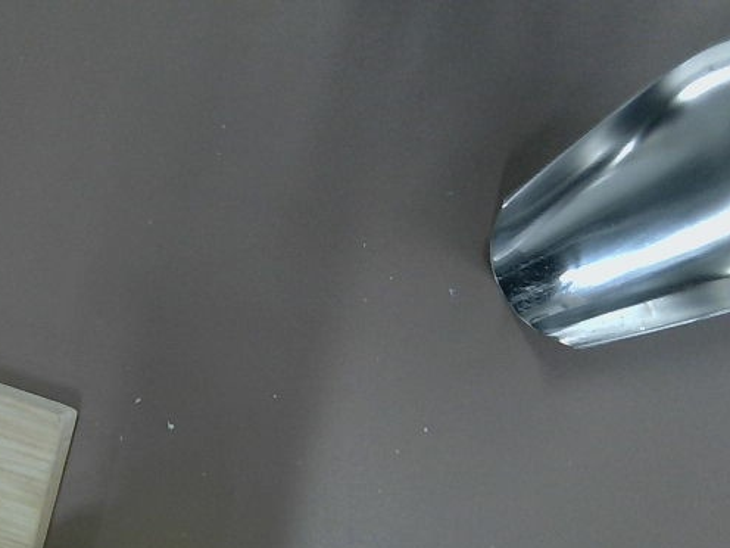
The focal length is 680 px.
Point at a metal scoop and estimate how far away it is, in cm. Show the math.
Pixel: (646, 229)
Opposite edges: (624, 106), (678, 323)
Apparent span = sqrt((678 - 624)^2 + (323 - 106)^2) = 224 px
Actual span ≈ 8.9 cm
Distance from the camera = focal length * actual span / apparent span = 680 * 8.9 / 224 = 27.0 cm
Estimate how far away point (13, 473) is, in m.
0.314
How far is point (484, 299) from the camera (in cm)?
30.3
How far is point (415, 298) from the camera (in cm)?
30.6
